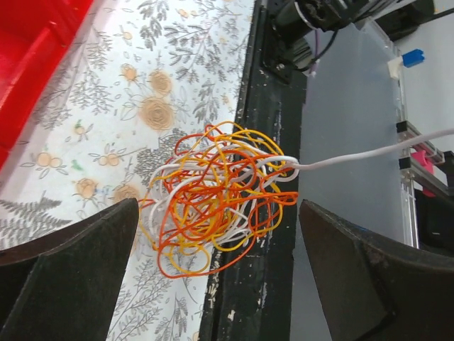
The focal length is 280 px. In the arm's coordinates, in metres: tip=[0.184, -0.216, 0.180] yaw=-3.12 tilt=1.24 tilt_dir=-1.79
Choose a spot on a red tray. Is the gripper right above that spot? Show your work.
Red tray: pixel (38, 28)
Where the gripper would land: (125, 228)
Error right in the image ≈ -0.104 m
Error up in the image ≈ 0.161 m
Image right, in the arm's axes = (cos(yaw), sin(yaw)) = (cos(-3.12), sin(-3.12)) = (-1.000, -0.022)
Image up, in the arm's axes = (-sin(yaw), cos(yaw)) = (0.022, -1.000)
Move = error right · image right + error up · image up = -0.104 · (-1.000, -0.022) + 0.161 · (0.022, -1.000) = (0.108, -0.159) m
New position = tip + move = (0.184, -0.216) + (0.108, -0.159) = (0.292, -0.375) m
Length of the move = √(0.108² + (-0.159)²) = 0.192 m
Lined up (within 0.02 m)? 0.192 ≥ 0.02, so no
